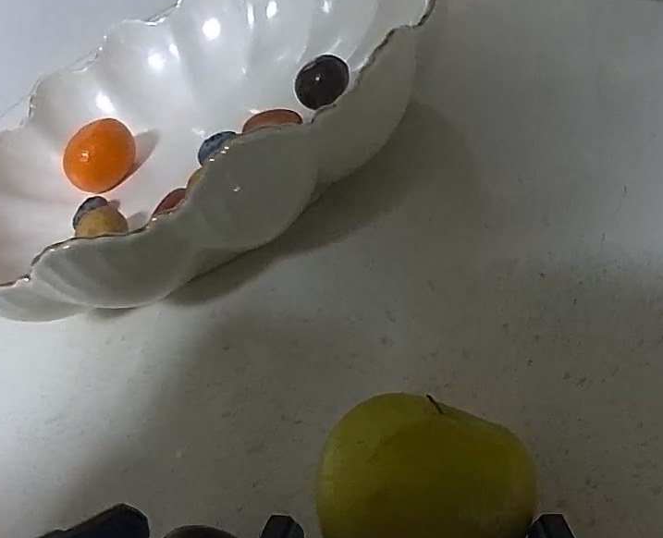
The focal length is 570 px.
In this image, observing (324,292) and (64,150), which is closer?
(324,292)

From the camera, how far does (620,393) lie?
14.1 cm

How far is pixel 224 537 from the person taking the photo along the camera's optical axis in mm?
135

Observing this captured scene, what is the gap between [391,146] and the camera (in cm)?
26.1

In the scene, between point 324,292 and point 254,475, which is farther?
point 324,292

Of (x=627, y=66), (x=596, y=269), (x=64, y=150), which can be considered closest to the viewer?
(x=596, y=269)

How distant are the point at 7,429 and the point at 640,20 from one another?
0.41 meters

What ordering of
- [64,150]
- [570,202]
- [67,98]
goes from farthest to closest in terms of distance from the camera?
[67,98] > [64,150] > [570,202]

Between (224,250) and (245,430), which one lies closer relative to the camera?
(245,430)

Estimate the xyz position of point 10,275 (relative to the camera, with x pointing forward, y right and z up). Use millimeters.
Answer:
(248, -157, 4)

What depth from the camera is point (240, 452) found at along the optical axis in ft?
0.57

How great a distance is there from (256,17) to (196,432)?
0.914ft

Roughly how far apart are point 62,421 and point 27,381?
46mm

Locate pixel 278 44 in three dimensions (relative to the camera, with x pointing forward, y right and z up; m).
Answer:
(0.346, -0.037, 0.144)

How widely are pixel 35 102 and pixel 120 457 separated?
10.57 inches

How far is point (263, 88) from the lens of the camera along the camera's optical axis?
13.24 inches

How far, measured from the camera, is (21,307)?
195 mm

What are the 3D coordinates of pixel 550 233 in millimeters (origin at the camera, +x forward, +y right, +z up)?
(191, 76, 14)

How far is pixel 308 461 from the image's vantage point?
0.16m

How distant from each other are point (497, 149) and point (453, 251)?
0.06 metres

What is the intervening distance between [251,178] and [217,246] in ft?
0.11

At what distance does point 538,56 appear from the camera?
282 mm

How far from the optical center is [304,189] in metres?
0.19
